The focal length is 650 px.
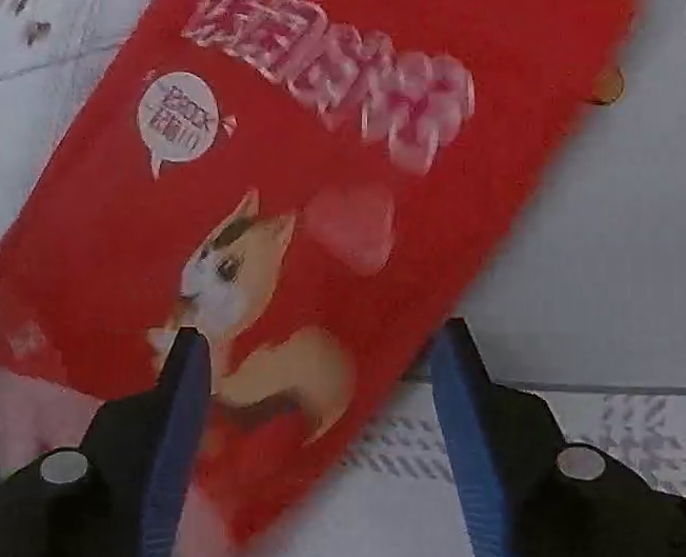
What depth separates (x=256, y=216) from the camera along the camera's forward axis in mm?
158

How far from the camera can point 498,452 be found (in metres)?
0.087

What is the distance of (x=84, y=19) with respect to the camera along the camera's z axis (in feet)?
0.721

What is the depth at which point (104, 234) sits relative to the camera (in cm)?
18.1

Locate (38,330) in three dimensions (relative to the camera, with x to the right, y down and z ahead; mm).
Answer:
(-94, 18, 187)

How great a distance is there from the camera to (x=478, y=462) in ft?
0.296

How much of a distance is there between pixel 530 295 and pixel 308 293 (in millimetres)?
50

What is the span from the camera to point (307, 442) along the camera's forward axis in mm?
142

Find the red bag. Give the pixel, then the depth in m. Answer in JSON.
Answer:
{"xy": [323, 144], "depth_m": 0.152}

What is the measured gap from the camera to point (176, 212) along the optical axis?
0.558 ft

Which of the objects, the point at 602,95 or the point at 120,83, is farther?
the point at 120,83

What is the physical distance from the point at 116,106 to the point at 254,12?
5.5 cm

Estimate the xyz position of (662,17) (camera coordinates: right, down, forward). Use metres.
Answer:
(0.071, -0.055, 0.122)

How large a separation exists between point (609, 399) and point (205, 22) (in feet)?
0.487

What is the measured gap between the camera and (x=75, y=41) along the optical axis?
22.0cm

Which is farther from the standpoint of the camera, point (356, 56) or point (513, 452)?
point (356, 56)

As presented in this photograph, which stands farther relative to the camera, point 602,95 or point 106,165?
point 106,165
